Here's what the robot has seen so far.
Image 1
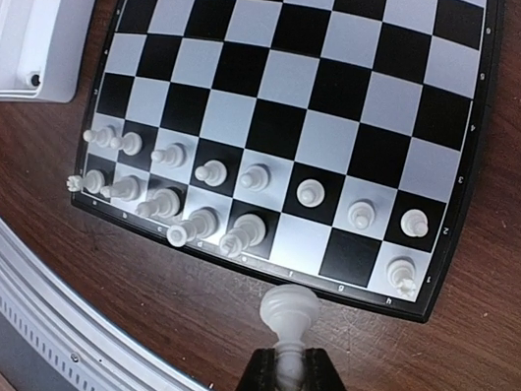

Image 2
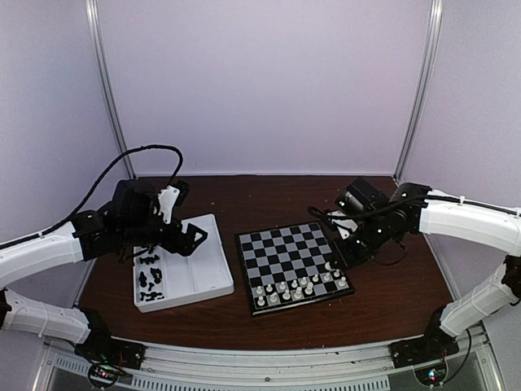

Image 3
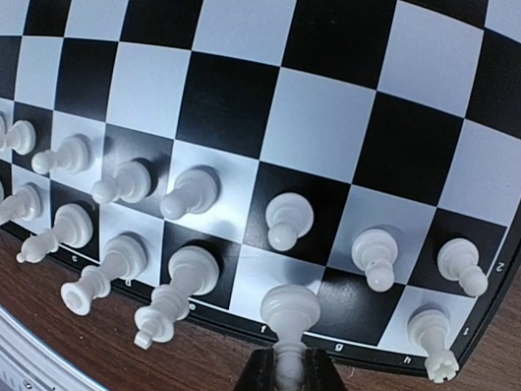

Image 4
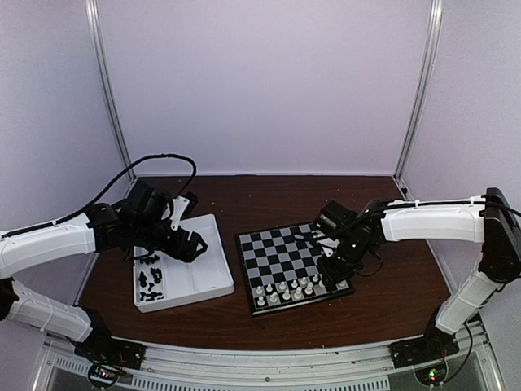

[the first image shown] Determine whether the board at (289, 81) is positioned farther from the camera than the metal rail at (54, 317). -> no
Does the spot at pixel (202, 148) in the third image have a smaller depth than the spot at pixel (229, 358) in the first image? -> yes
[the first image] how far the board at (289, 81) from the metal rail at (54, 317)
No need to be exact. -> 324mm
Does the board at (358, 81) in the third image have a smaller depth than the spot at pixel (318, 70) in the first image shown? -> yes
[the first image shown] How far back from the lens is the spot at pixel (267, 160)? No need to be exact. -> 199mm
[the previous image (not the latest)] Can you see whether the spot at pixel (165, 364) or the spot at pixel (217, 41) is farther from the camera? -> the spot at pixel (165, 364)
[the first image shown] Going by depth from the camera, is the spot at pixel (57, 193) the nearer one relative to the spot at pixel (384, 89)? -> no
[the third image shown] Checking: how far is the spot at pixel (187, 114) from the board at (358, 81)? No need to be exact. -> 58mm
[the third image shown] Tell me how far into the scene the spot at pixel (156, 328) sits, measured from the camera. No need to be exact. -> 90mm
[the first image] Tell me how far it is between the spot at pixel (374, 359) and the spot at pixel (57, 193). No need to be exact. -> 300mm
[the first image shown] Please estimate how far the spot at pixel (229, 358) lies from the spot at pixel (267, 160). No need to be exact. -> 158mm
